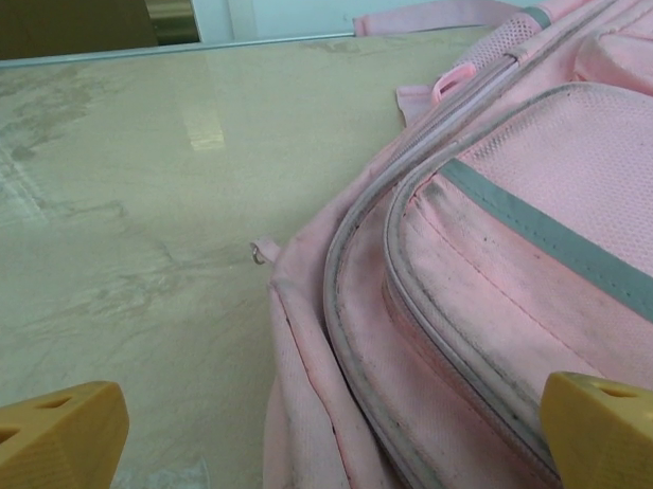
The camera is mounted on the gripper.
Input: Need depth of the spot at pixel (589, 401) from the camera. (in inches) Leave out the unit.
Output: 3.0
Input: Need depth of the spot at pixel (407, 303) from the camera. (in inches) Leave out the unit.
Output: 5.1
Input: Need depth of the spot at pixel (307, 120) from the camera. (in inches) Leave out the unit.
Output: 11.5
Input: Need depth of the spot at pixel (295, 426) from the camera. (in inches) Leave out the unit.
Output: 4.5
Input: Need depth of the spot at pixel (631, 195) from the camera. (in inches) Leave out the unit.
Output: 5.4
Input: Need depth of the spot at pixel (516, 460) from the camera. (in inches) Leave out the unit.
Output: 4.3
